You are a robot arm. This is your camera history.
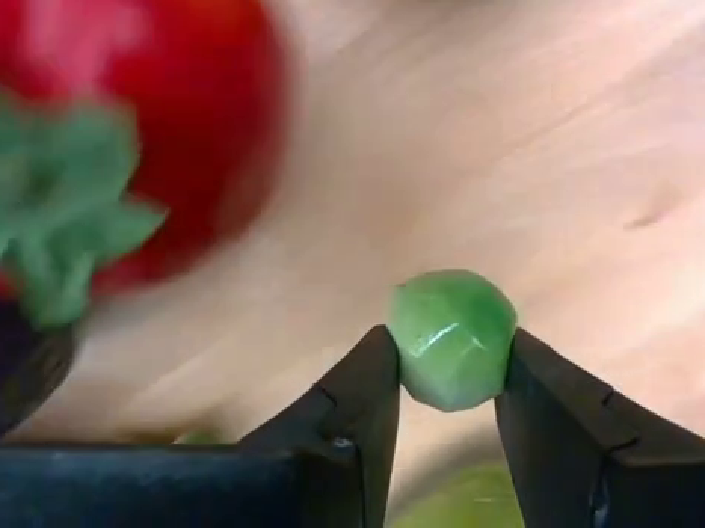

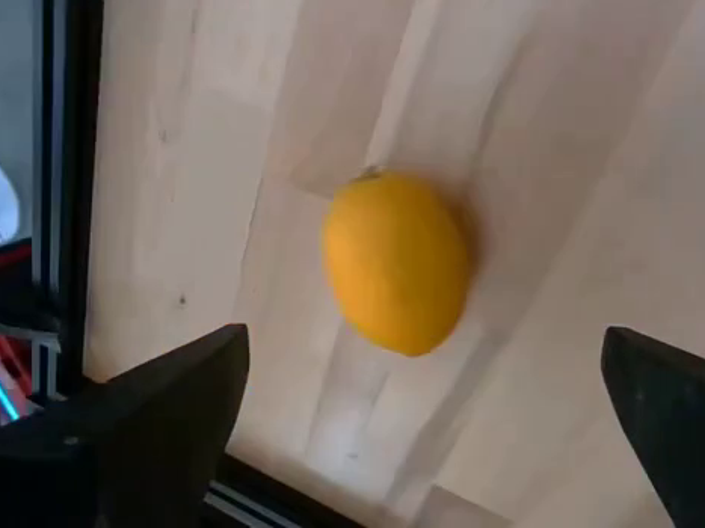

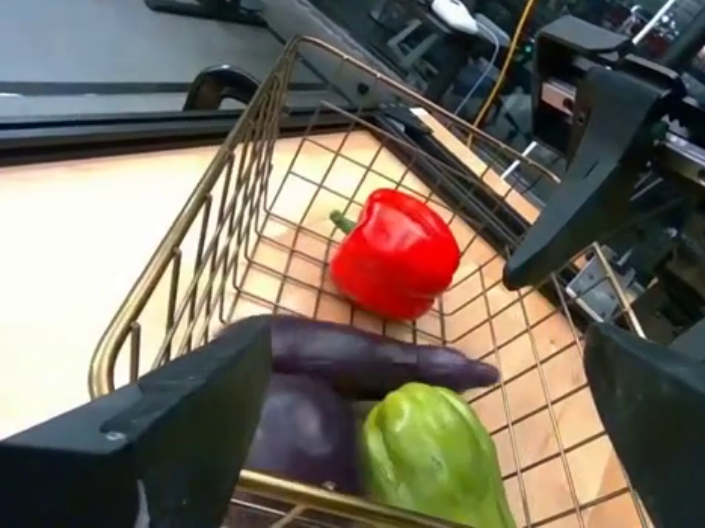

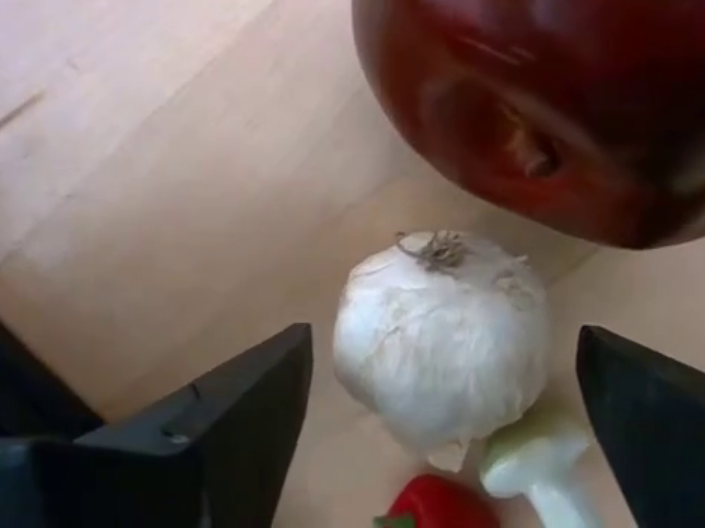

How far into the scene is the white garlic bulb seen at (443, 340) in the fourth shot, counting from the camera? about 0.088 m
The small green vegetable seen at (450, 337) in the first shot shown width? about 0.025 m
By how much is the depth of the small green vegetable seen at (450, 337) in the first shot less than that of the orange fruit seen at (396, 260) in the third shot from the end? 0.097 m
